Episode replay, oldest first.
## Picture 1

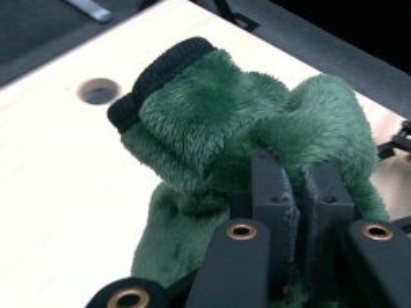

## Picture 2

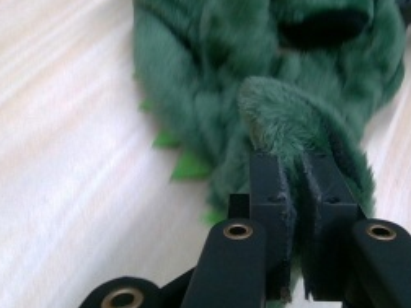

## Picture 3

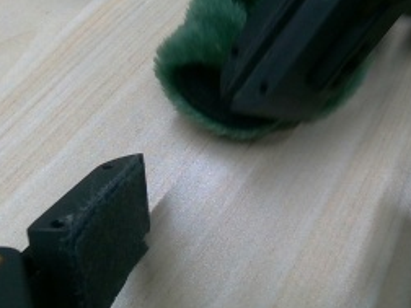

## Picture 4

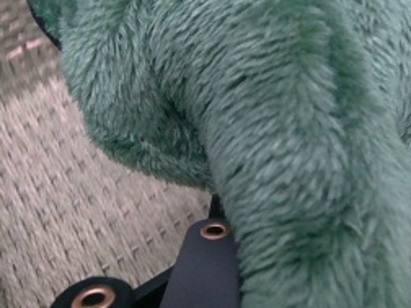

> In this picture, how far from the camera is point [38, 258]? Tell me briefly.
About 9.8 inches.
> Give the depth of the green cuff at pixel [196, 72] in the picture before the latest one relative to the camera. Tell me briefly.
Looks like 4.0 inches.
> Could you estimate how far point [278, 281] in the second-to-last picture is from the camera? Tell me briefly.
3.7 inches or so.
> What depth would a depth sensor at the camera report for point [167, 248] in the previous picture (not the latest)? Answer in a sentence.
It's roughly 4.1 inches from the lens.
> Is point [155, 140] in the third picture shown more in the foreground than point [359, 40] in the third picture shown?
No.
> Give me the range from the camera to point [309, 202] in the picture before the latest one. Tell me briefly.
About 4.1 inches.
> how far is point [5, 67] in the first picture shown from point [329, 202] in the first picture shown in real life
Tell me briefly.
Looks like 62.8 inches.
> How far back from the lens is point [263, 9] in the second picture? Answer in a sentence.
The depth is 6.8 inches.
